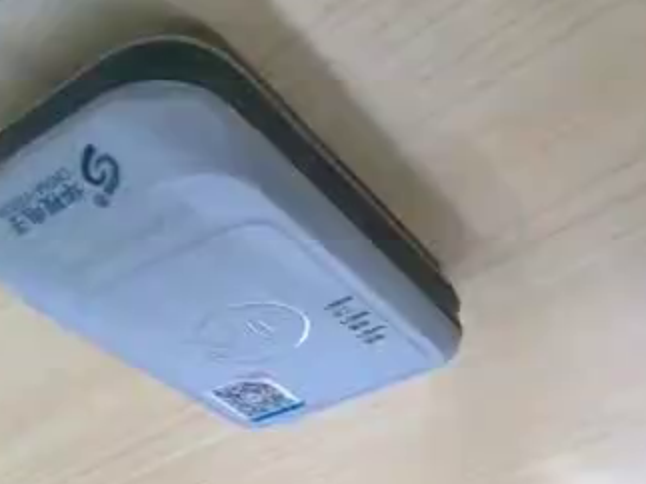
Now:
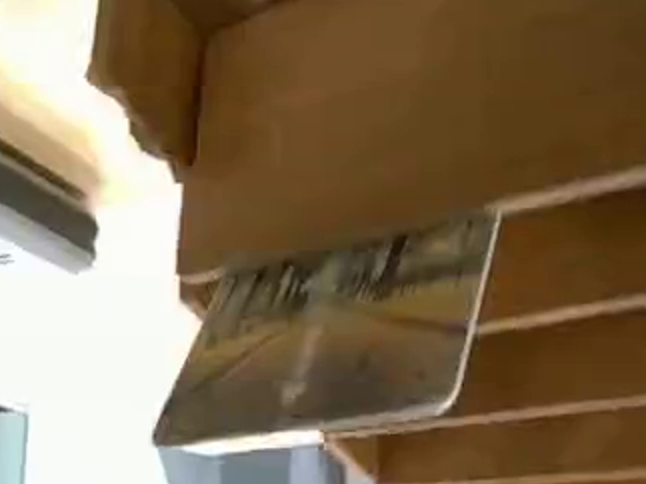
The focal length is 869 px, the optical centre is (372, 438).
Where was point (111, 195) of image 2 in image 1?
[474, 267]
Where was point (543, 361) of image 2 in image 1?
out of view
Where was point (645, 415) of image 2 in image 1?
out of view
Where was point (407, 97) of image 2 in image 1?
out of view
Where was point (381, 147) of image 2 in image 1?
out of view
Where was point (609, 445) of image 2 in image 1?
out of view
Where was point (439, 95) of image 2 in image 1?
out of view
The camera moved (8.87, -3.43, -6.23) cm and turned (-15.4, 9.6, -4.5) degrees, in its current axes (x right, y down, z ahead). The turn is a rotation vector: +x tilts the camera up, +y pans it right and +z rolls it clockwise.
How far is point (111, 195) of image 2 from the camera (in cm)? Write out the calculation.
In image 1: (474, 267)
Lens distortion: small
Corrected for the turn = (474, 267) rotated by (15.4, -9.6, 4.5) degrees = (354, 10)
Shift in x = 354 - 111 = 243 px
Pixels from centre = 354 - 372 = -18 px
Depth = (focal length · move right - pixels from centre · move ahead) / shift = (869 · 8.87 - (-18) · (-6.23)) / 243 = (7708.03 - 112.14) / 243 = 7595.89 / 243 = 31.3 cm
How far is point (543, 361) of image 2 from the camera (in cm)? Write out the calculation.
In image 1: out of view, so can't triangulate
Depth ≈ 17.9 cm
